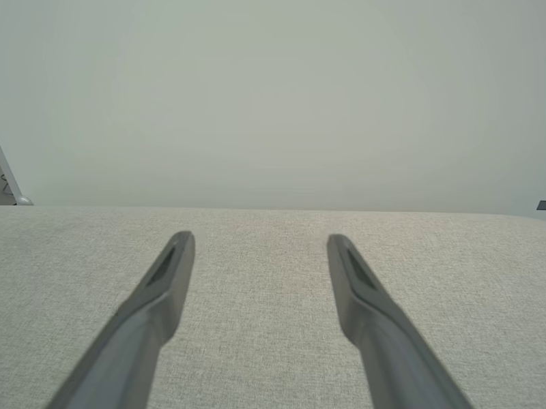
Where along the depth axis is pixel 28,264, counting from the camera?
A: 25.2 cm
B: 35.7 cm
B

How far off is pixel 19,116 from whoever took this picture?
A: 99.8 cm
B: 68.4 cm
B

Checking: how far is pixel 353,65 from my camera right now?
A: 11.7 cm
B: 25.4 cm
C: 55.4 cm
C

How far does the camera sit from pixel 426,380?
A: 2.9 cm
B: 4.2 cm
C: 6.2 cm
C

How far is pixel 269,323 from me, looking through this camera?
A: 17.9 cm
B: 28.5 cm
B

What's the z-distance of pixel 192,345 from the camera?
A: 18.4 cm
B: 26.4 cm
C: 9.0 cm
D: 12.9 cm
B

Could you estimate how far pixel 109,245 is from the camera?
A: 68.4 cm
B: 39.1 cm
B

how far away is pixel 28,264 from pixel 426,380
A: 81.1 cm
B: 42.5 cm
B

